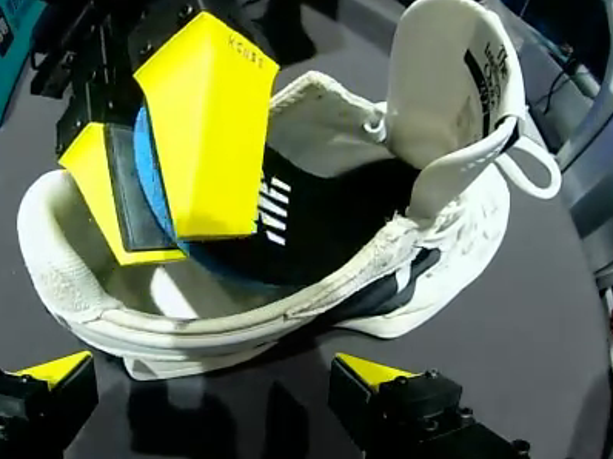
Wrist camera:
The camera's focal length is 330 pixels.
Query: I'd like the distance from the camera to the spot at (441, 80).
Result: 10.5 centimeters
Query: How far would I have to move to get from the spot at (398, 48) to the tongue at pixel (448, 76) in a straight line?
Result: 2.1 centimeters
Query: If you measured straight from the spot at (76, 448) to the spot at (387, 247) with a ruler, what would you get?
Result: 19.8 centimeters
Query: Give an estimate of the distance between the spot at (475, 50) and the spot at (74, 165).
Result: 12.6 centimeters
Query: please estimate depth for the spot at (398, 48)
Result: 10.3 centimeters
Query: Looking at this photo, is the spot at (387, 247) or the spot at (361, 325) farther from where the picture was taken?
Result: the spot at (361, 325)
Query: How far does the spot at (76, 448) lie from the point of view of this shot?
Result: 12.2 centimeters
